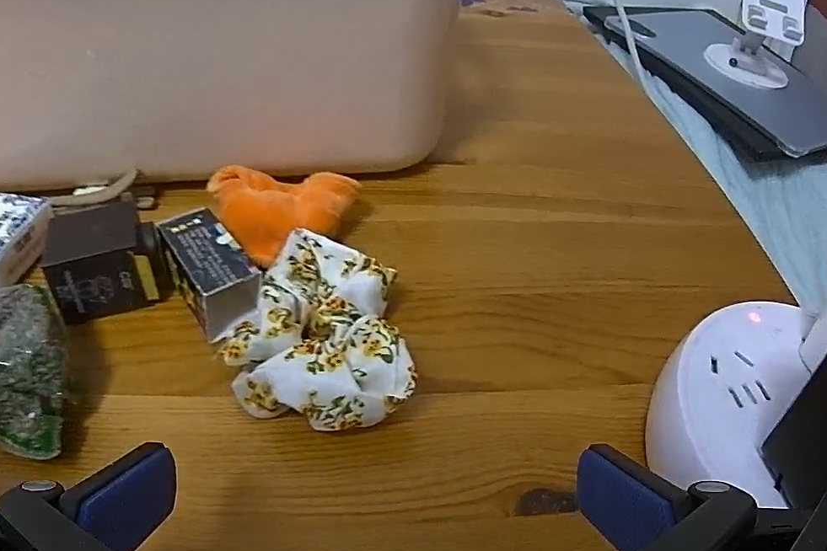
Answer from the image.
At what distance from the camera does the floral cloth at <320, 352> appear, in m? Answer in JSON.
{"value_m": 0.198}
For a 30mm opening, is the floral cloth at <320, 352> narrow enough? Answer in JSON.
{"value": false}
